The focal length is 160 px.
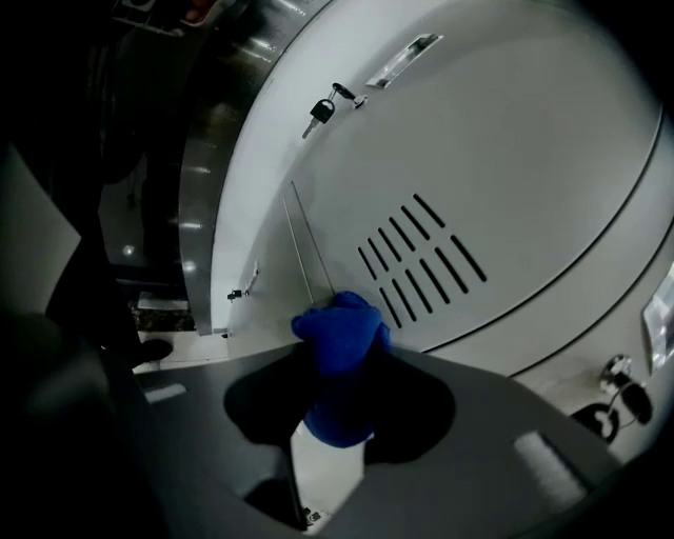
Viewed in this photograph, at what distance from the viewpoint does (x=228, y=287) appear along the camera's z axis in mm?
444

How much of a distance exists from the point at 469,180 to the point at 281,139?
0.877 feet

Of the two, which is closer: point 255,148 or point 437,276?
point 437,276

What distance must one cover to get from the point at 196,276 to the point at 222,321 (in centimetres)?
36.4

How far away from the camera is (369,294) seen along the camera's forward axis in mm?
107

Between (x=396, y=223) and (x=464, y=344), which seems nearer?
(x=464, y=344)

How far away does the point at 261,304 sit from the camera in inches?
10.96

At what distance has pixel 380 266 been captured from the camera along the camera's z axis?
4.00 inches

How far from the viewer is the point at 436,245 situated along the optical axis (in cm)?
7.7

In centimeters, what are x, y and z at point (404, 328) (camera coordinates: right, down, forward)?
(3.9, 3.6, 8.6)

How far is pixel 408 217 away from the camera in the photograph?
0.09 metres

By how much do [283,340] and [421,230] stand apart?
215 mm

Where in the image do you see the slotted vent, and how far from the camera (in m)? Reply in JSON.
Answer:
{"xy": [417, 258], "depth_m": 0.084}

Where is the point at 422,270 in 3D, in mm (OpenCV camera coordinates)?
(46, 1, 81)

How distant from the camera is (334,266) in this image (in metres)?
0.14

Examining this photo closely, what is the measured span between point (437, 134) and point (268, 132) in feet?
0.79

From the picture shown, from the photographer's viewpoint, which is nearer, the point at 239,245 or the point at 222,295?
the point at 239,245

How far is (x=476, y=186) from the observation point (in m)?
0.06

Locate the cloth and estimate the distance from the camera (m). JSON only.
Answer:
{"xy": [339, 357], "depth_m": 0.078}
